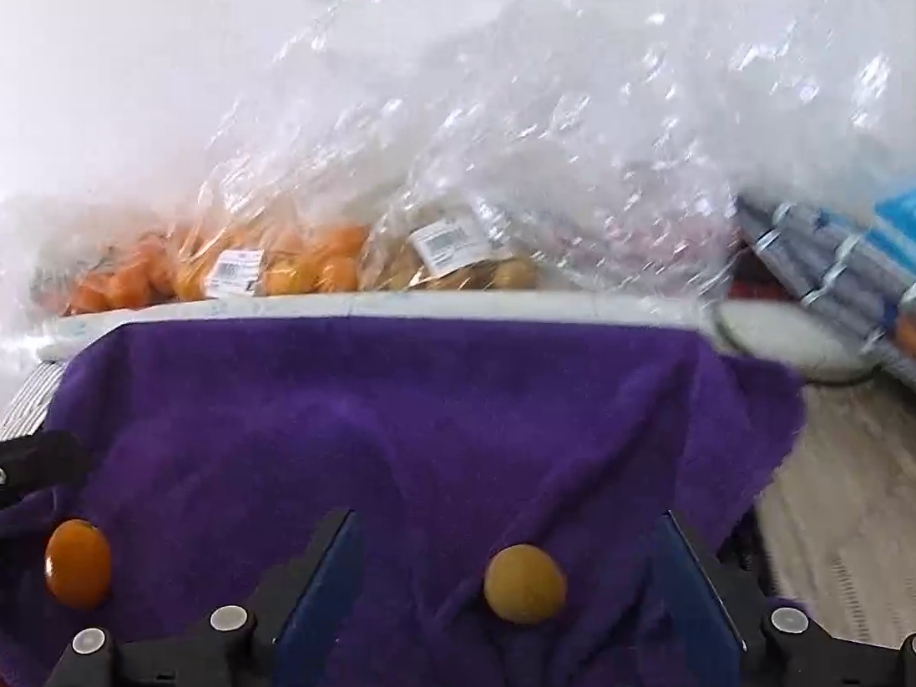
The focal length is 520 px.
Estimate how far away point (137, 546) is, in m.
0.17
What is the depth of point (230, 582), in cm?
16.3
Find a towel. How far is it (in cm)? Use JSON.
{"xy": [413, 417], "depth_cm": 21.9}
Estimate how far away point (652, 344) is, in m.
0.21
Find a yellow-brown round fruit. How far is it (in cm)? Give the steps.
Position in the image: (523, 583)
Endpoints: (483, 585), (567, 585)
Apparent size = 567 - 483 = 84 px
Physical size ≈ 2.5 cm
Distance from the camera = focal length × physical size / apparent size = 520 × 2.5 / 84 = 15.5 cm
